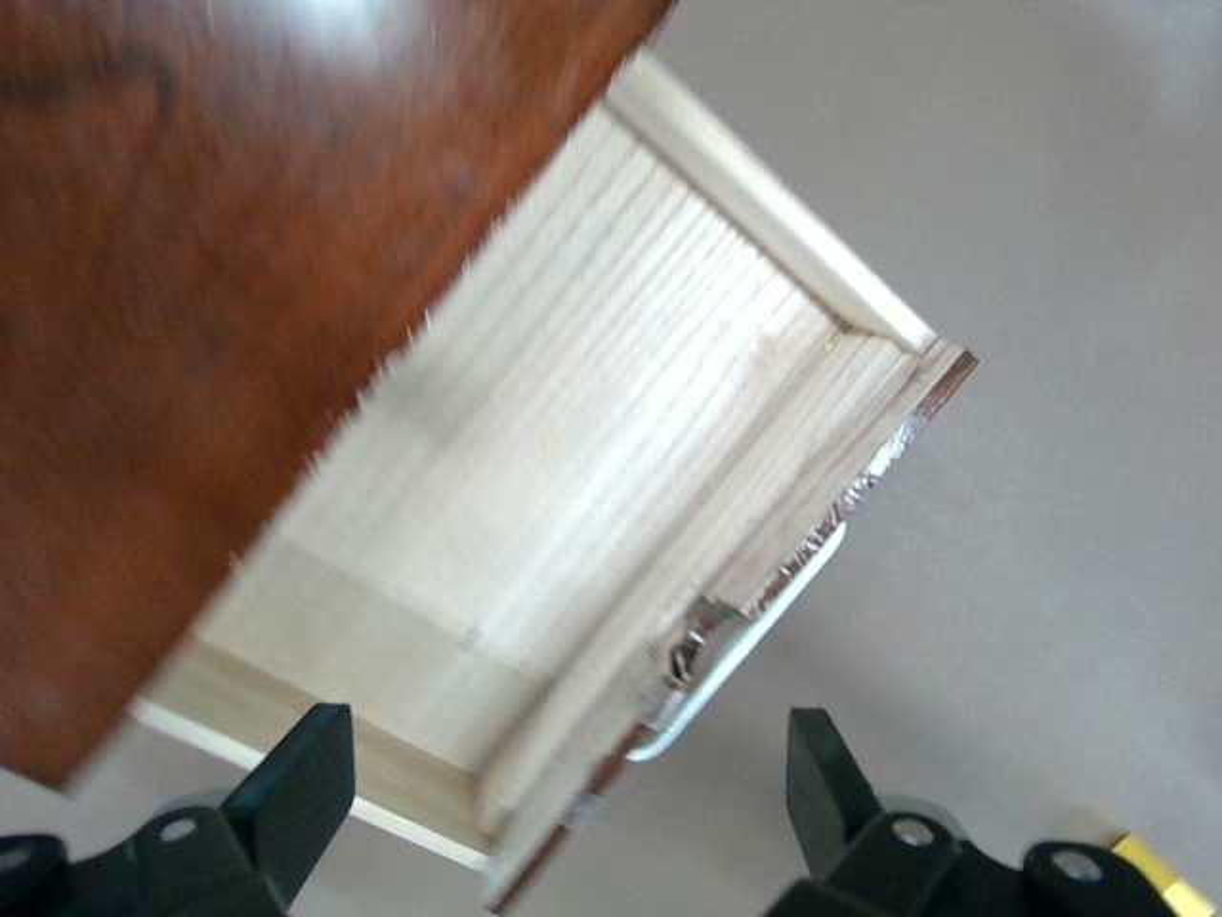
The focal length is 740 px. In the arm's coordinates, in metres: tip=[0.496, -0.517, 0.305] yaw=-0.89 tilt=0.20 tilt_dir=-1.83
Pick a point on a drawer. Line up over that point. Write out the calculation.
Drawer: at (573, 495)
Where the gripper would land: (546, 498)
Error right in the image ≈ 0.013 m
Error up in the image ≈ 0.000 m
Image right, in the arm's axes = (cos(yaw), sin(yaw)) = (cos(-0.89), sin(-0.89)) = (0.629, -0.777)
Image up, in the arm's axes = (-sin(yaw), cos(yaw)) = (0.777, 0.629)
Move = error right × image right + error up × image up = 0.013 × (0.629, -0.777) + 0.000 × (0.777, 0.629) = (0.008, -0.010) m
Target = tip + move = (0.496, -0.517) + (0.008, -0.010) = (0.504, -0.527) m
Length of the move = √(0.008² + (-0.010)²) = 0.013 m
Lined up before the move (within 0.02 m)? 0.013 < 0.02, so yes
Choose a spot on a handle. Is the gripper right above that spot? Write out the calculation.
Handle: at (743, 640)
Where the gripper would land: (546, 498)
Error right in the image ≈ 0.087 m
Error up in the image ≈ -0.061 m
Image right, in the arm's axes = (cos(yaw), sin(yaw)) = (cos(-0.89), sin(-0.89)) = (0.629, -0.777)
Image up, in the arm's axes = (-sin(yaw), cos(yaw)) = (0.777, 0.629)
Move = error right × image right + error up × image up = 0.087 × (0.629, -0.777) + (-0.061) × (0.777, 0.629) = (0.007, -0.106) m
Target = tip + move = (0.496, -0.517) + (0.007, -0.106) = (0.503, -0.623) m
Length of the move = √(0.007² + (-0.106)²) = 0.106 m
Lined up (within 0.02 m)? 0.106 ≥ 0.02, so no
